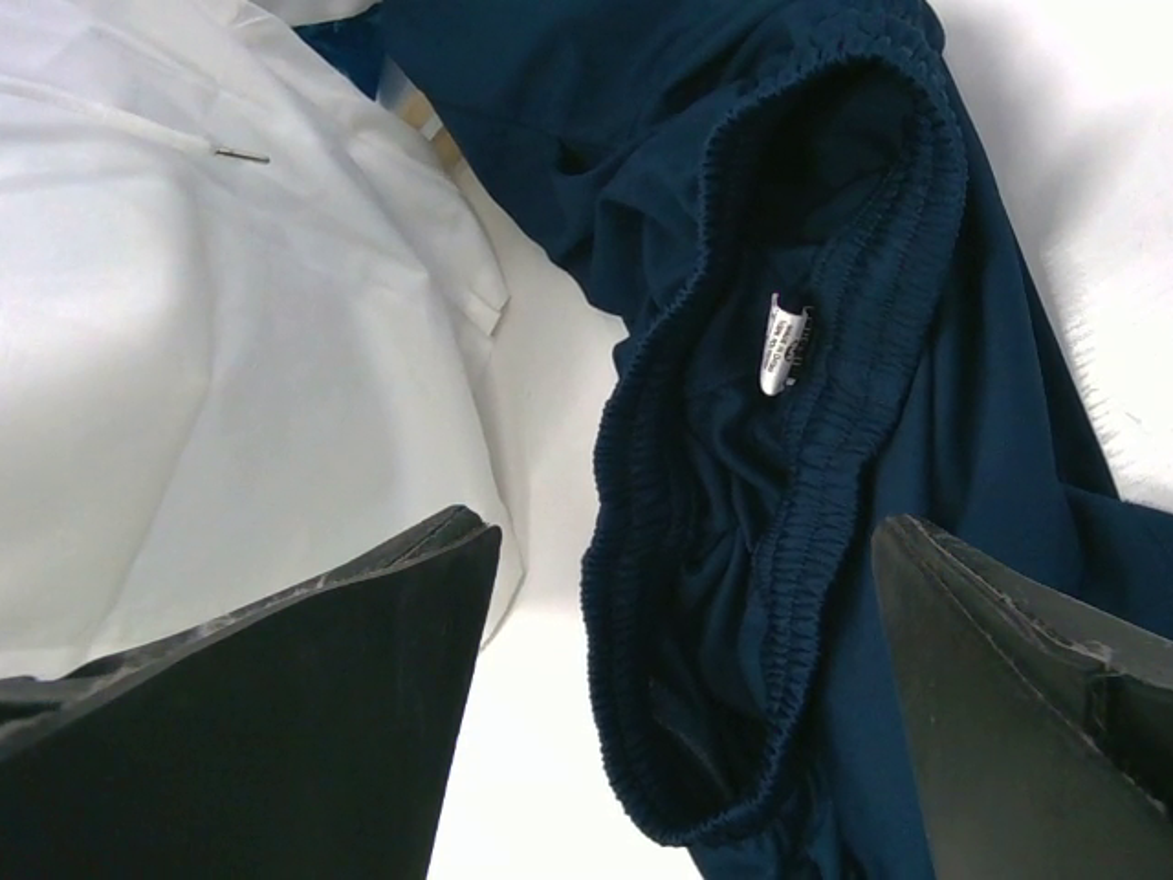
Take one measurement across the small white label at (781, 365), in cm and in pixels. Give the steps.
Actual size ≈ 3.0 cm
Edge pixels: (776, 394), (791, 313)
Size in pixels = sqrt((791 - 776)^2 + (394 - 313)^2) = 82 px
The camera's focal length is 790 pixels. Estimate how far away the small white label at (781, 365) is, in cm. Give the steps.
Depth = focal length * actual size / size in pixels = 790 * 3.0 / 82 = 28.9 cm
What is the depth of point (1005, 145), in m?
0.270
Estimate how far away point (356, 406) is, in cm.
35.7
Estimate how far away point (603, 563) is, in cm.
29.1
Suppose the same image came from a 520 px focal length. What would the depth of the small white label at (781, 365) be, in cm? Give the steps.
Depth = focal length * actual size / size in pixels = 520 * 3.0 / 82 = 19.0 cm
